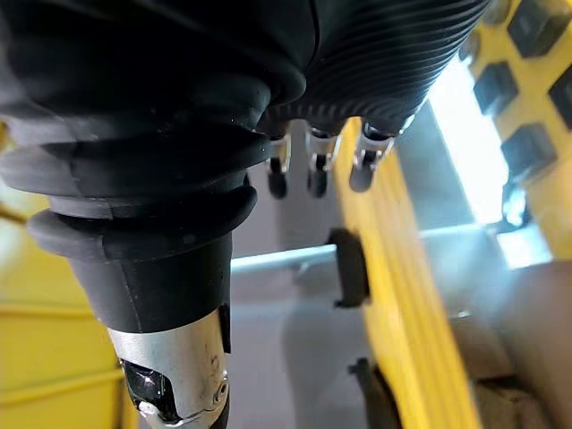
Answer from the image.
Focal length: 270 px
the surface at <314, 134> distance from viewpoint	16 cm
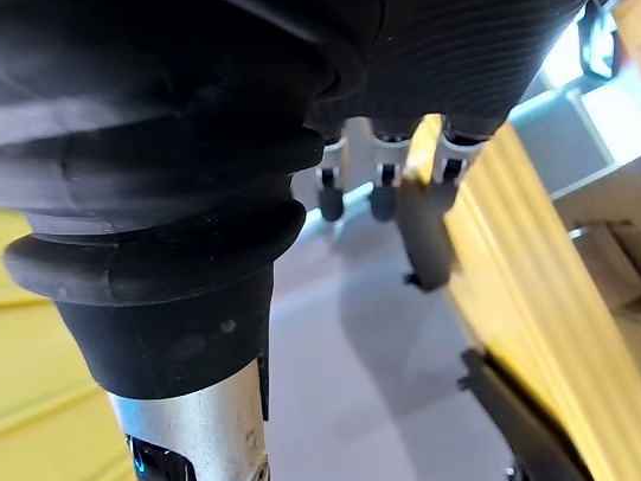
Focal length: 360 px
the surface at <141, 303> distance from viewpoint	6 cm
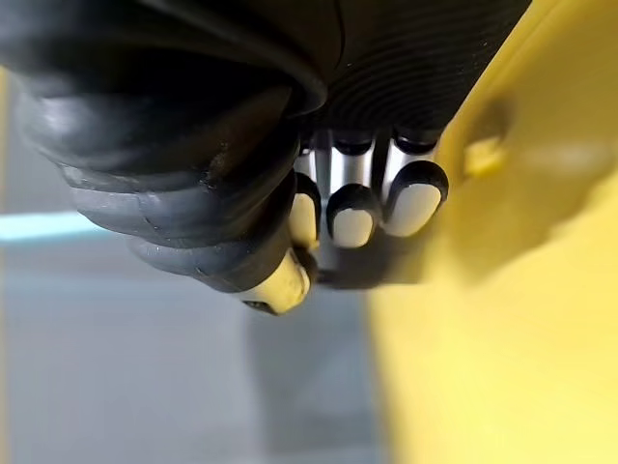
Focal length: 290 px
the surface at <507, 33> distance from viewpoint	7 cm
